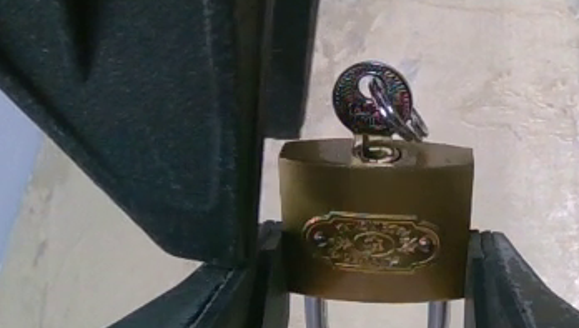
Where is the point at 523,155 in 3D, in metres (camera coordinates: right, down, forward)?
(0.115, -0.004, 0.337)

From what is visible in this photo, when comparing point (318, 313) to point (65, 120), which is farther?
point (318, 313)

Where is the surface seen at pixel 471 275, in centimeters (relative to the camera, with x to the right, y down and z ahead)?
(3.1, 1.9, 11.9)

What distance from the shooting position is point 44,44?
10.0 cm

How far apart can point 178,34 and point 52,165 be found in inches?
25.71

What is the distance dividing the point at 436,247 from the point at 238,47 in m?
0.060

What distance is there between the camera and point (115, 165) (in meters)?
0.111

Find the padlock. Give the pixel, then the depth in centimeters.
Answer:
[375, 242], 13.5 centimeters

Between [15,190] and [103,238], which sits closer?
[103,238]

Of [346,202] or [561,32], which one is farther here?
[561,32]

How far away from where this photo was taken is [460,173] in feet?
0.422

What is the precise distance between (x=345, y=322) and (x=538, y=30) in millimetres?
184

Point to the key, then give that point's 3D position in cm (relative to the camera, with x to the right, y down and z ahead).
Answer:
(375, 100), at (1.6, -1.2, 13.3)

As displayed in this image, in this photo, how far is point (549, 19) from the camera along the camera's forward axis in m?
0.357

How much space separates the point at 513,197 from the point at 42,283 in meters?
0.436

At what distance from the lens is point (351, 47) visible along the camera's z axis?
1.532 feet

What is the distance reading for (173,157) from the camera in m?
0.107

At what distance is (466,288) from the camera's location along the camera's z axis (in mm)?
129

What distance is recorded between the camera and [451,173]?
0.420 feet
